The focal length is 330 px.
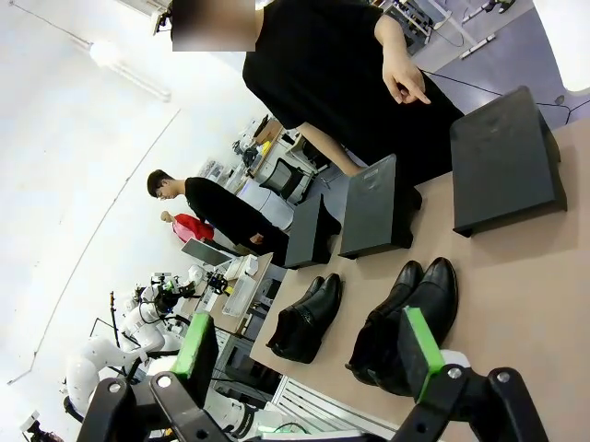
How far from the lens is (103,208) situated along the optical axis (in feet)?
14.756

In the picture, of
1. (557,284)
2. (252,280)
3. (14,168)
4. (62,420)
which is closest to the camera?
(557,284)

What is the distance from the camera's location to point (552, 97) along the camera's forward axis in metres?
1.339

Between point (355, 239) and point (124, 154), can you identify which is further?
point (124, 154)

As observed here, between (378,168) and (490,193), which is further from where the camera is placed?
(378,168)

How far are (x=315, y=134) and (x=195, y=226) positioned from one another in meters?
4.020

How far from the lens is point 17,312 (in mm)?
3390

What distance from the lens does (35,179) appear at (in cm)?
397.2

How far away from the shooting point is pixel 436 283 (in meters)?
0.574

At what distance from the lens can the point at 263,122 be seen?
471.6 centimetres

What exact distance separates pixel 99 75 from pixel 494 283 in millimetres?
6520

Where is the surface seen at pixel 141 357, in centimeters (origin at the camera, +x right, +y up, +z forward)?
(-53.7, -45.4, 102.0)

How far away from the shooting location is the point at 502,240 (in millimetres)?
526

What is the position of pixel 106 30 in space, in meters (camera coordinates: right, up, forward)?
(-3.204, 3.331, 4.313)

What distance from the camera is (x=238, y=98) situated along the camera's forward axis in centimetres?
527.8

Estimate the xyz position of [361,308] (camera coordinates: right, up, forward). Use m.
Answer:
(0.163, -0.199, 0.802)

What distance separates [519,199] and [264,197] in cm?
413.2

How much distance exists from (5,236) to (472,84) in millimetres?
5858

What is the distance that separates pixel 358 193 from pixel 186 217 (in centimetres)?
426.3

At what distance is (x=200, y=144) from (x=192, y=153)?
0.833ft

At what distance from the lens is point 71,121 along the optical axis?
4.464m

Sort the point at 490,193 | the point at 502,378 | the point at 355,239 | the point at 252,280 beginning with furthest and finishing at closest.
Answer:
the point at 252,280 > the point at 355,239 > the point at 490,193 > the point at 502,378

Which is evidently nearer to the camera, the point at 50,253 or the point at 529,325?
the point at 529,325
